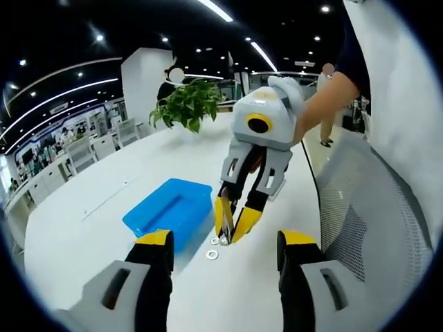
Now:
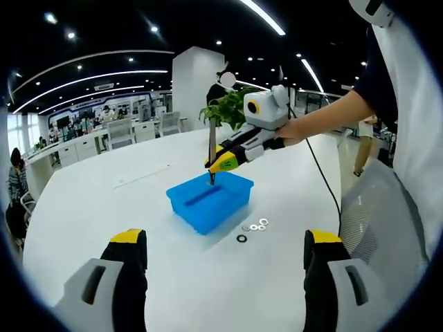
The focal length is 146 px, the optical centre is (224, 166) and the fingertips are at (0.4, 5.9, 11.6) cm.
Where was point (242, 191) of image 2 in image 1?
[203, 198]
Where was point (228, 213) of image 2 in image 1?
[194, 226]
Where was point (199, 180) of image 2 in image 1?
[154, 196]
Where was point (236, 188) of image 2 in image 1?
[195, 195]
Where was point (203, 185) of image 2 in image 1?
[159, 200]
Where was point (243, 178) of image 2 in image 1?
[200, 184]
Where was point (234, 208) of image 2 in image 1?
[199, 219]
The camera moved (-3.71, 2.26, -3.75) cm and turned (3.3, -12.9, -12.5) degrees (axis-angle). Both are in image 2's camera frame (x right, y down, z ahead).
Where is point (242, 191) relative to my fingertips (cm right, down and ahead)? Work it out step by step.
In image 1: (203, 198)
Lens distortion: too large to triangulate
Estimated depth ≈ 30.8 cm
Right of the camera ≈ 3.9 cm
Down from the camera ≈ 5.4 cm
From the fingertips = (right, down, depth) - fingertips = (3.9, 5.4, 30.8) - (0.4, 5.9, 11.6) = (3.5, -0.5, 19.2) cm
Between the fingers? no
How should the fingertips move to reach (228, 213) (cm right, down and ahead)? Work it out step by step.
In image 1: (194, 226)
Lens distortion: too large to triangulate
Estimated depth ≈ 29.2 cm
Right of the camera ≈ 0.9 cm
Down from the camera ≈ 9.7 cm
From the fingertips = (right, down, depth) - fingertips = (0.9, 9.7, 29.2) - (0.4, 5.9, 11.6) = (0.5, 3.8, 17.6) cm
Between the fingers? no
